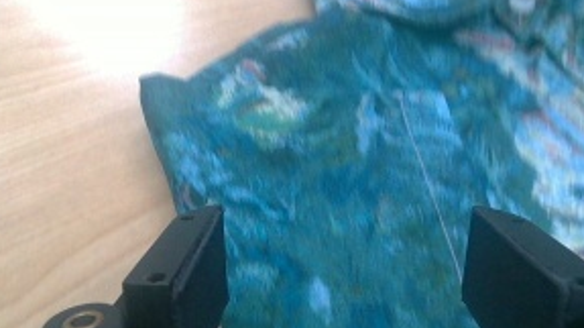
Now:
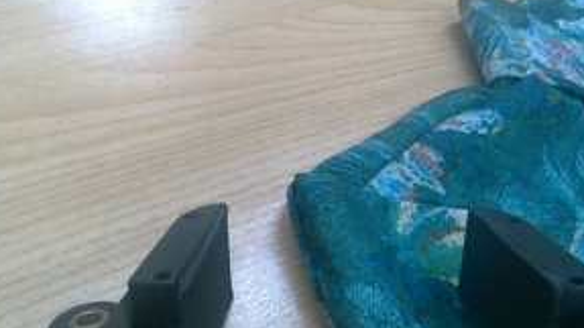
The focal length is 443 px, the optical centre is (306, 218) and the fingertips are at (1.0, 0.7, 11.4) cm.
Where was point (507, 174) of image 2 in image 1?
[321, 74]
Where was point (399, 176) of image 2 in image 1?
[233, 82]
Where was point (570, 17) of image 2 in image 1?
out of view
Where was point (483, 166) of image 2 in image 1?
[298, 69]
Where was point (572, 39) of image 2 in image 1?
out of view
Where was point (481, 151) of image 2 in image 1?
[294, 59]
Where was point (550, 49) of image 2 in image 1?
out of view
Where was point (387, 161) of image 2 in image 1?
[223, 74]
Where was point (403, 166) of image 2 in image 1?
[236, 75]
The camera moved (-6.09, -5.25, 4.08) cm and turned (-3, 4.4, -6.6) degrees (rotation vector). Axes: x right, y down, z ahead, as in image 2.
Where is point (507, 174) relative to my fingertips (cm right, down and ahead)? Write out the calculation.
Match in image 1: (321, 74)
Lens distortion: small
Corrected for the turn = (321, 74) rotated by (3, -4.4, 6.6) degrees = (305, 49)
Disparity in x = 305 - 507 = -202 px
Pixels from centre = 305 - 306 = -1 px
Depth = (focal length × move right - pixels from centre × move ahead) / disparity = (443 × (-6.09) - (-1) × 4.08) / (-202) = (-2697.87 - (-4.08)) / (-202) = -2693.79 / (-202) = 13.3 cm
Right of the camera = (x - centre x) × depth / focal length = (507 - 306) × 13.3 / 443 = 6.0 cm
Down from the camera = (y - centre y) × depth / focal length = (174 - 218) × 13.3 / 443 = -1.3 cm
Offset = (right, down, depth) - fingertips = (6.0, -1.3, 13.3) - (1.0, 0.7, 11.4) = (5.0, -2.0, 1.9) cm
Is that point where the fingertips would close? no
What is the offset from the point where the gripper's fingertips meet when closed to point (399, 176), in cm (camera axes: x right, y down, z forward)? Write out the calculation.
Match in image 1: (233, 82)
Lens distortion: small
Corrected for the turn = (233, 82) rotated by (3, -4.4, 6.6) degrees = (214, 44)
Disparity in x = 214 - 399 = -185 px
Pixels from centre = 214 - 306 = -92 px
Depth = (focal length × move right - pixels from centre × move ahead) / disparity = (443 × (-6.09) - (-92) × 4.08) / (-185) = (-2697.87 - (-375.36)) / (-185) = -2322.51 / (-185) = 12.6 cm
Right of the camera = (x - centre x) × depth / focal length = (399 - 306) × 12.6 / 443 = 2.6 cm
Down from the camera = (y - centre y) × depth / focal length = (176 - 218) × 12.6 / 443 = -1.2 cm
Offset = (right, down, depth) - fingertips = (2.6, -1.2, 12.6) - (1.0, 0.7, 11.4) = (1.6, -1.9, 1.2) cm
Is that point where the fingertips would close? no
